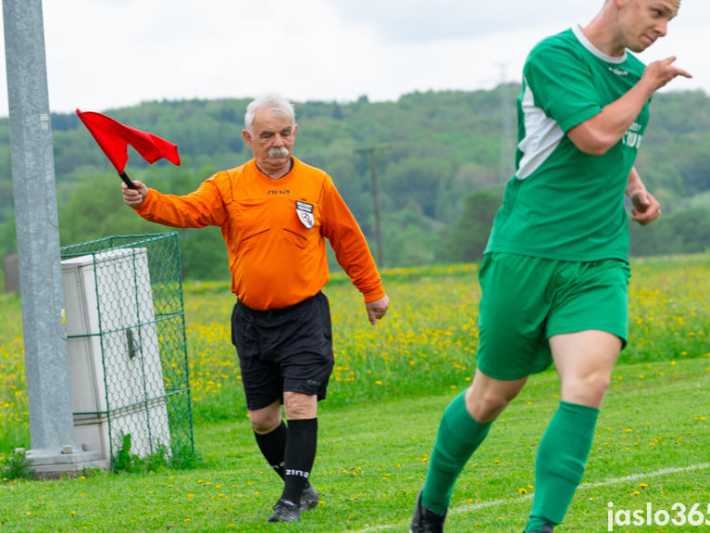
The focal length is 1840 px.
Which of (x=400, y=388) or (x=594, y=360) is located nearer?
(x=594, y=360)

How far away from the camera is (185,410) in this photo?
56.8ft

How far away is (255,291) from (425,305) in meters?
34.8

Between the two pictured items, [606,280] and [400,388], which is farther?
[400,388]

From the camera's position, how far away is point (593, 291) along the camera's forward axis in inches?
268

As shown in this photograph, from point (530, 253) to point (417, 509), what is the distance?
153 centimetres

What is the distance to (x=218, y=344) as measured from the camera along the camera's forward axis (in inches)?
1152

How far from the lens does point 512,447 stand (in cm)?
1390

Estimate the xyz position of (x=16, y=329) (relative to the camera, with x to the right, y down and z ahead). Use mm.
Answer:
(-9106, 1692, 49521)

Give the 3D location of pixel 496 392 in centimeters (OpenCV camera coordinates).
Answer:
(56, 50, 729)

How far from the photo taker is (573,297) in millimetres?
6828

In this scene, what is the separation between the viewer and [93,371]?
14.4m

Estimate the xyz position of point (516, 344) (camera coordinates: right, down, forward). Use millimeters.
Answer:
(617, 298, 7042)

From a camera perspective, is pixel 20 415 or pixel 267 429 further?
pixel 20 415

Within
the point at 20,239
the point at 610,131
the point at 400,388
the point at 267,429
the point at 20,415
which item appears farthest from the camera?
the point at 400,388

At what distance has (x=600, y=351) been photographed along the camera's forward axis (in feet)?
21.6

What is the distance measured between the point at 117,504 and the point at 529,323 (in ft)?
16.3

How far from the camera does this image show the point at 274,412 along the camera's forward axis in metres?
10.5

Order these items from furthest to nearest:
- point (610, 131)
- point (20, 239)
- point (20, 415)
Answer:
point (20, 415) > point (20, 239) > point (610, 131)

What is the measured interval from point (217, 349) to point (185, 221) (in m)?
18.5

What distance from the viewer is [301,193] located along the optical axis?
33.2 feet

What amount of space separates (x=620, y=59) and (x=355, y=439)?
10.3 metres

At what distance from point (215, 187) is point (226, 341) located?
1993 centimetres
